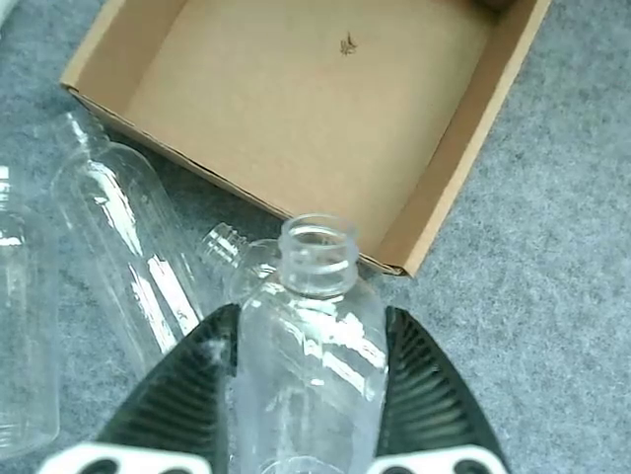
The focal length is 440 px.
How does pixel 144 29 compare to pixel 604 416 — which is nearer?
pixel 144 29

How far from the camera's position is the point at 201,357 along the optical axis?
0.101 metres

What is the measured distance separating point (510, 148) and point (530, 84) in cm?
3.7

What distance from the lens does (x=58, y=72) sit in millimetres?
203

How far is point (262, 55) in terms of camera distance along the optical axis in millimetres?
215

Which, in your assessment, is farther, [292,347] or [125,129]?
[125,129]

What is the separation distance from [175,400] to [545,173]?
21.1cm

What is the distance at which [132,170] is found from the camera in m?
0.204

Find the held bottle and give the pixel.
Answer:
[315,257]

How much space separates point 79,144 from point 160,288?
0.075m

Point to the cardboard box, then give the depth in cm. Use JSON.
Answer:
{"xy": [463, 148], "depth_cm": 18.2}

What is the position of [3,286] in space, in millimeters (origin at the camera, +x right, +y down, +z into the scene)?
(-141, 21, 193)

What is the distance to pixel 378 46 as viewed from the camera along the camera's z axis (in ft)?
0.730

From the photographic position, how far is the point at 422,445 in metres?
0.080

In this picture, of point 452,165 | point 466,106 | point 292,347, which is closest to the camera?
point 292,347

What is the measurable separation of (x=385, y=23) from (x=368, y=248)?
114mm

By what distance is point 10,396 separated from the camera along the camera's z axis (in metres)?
0.190

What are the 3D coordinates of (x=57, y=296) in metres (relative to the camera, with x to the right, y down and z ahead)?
(-0.118, 0.026, 0.196)

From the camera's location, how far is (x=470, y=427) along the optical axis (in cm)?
8.3
